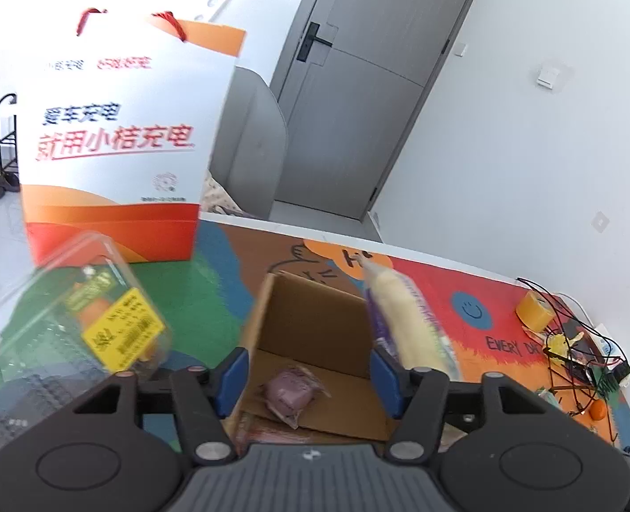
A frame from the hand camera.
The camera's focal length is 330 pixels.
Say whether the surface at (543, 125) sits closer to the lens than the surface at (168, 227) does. No
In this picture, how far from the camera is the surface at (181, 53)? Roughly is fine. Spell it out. Two hundred twenty-five millimetres
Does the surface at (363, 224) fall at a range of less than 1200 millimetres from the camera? No
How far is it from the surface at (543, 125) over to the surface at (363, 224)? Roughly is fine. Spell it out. One thousand four hundred sixteen millimetres
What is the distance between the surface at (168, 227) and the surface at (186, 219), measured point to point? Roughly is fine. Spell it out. Twenty-two millimetres
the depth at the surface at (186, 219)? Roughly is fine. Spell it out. Three hundred forty-four millimetres
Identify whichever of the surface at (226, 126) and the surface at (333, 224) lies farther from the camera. The surface at (333, 224)
